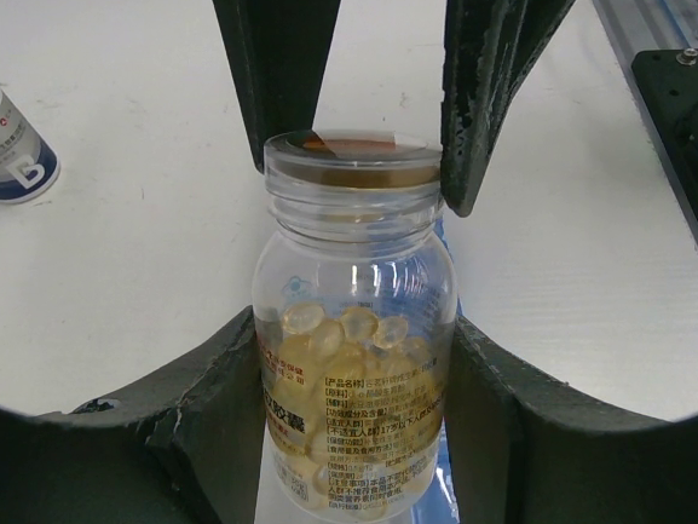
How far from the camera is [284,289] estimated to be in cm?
10.6

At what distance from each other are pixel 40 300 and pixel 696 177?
40.8 centimetres

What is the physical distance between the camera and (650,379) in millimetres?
236

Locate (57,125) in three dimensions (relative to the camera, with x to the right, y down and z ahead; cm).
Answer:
(-22.2, -10.4, 36.2)

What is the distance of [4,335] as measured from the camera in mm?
272

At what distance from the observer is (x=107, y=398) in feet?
0.258

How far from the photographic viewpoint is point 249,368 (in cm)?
11.1

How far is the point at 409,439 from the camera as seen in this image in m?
0.116

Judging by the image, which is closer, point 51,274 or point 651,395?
point 651,395

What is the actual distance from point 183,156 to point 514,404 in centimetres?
31.3

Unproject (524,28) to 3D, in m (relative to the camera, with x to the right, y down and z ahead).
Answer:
(0.037, -0.050, 0.100)

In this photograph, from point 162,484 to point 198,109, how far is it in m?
0.341

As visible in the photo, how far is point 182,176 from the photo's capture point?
1.073 feet

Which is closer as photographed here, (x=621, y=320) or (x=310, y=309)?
(x=310, y=309)

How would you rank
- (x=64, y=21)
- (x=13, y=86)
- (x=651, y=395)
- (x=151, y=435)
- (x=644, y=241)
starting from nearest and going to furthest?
1. (x=151, y=435)
2. (x=651, y=395)
3. (x=644, y=241)
4. (x=13, y=86)
5. (x=64, y=21)

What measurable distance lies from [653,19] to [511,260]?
0.917ft

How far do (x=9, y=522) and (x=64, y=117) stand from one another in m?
0.398

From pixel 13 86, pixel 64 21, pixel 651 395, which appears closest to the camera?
pixel 651 395

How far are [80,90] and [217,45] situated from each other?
115 millimetres

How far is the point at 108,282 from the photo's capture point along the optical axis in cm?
28.6

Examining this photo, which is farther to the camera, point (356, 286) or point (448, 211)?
point (448, 211)

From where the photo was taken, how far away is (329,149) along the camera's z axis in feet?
0.316

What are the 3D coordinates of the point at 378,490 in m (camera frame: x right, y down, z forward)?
(0.007, 0.058, 0.119)
